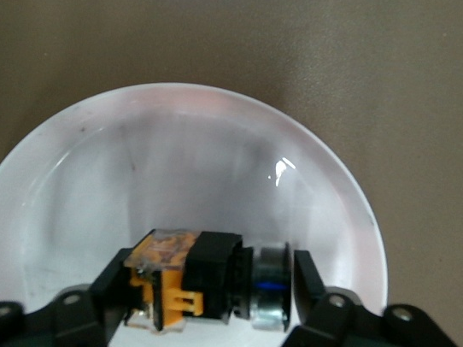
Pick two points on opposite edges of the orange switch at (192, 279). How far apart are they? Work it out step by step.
Real size: about 6.4 cm
Edge pixels: (129, 281), (291, 278)
Size in pixels = sqrt((291 - 129)^2 + (281 - 278)^2) = 162 px
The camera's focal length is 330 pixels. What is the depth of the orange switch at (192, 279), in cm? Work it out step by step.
Distance = focal length * real size / size in pixels = 330 * 6.4 / 162 = 13.0 cm
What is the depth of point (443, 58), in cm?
15.3
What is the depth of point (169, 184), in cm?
15.6
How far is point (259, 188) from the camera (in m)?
0.15
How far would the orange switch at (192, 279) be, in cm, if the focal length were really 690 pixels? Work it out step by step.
Distance = focal length * real size / size in pixels = 690 * 6.4 / 162 = 27.3 cm
